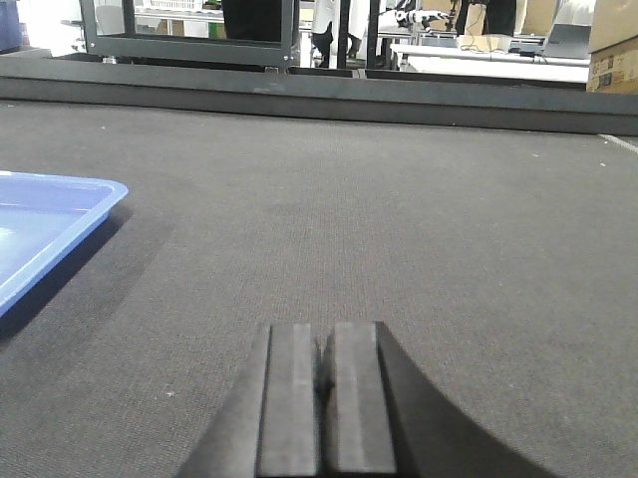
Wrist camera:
How much is the distance from pixel (256, 128) to pixel (269, 428)?
a) 51.1 inches
b) 34.1 inches
Answer: b
distance from pixel (227, 124) to pixel (95, 382)?
a) 53.0 inches
b) 26.8 inches
c) 104.8 inches
Answer: b
How far apart are pixel (47, 87) and pixel (494, 214) in real space, point to point?
a) 11.8 inches
b) 24.3 inches
c) 34.8 inches
d) 17.0 inches
Answer: c
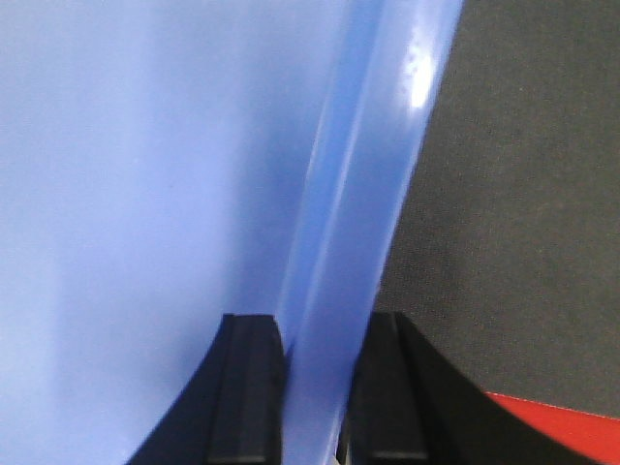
How much is the distance from pixel (273, 262) to pixel (15, 87)?
a) 2.5 inches
b) 3.7 inches
c) 1.1 inches
d) 1.7 inches
Answer: b
distance from pixel (415, 212) to pixel (20, 215)?
a) 16.2 inches
b) 27.3 inches
c) 5.7 inches
d) 9.6 inches
Answer: d
How far apart are pixel (4, 420) and pixel (452, 401) in real space, point to point?
a) 2.6 inches
b) 4.0 inches
c) 6.3 inches
d) 1.6 inches
Answer: c
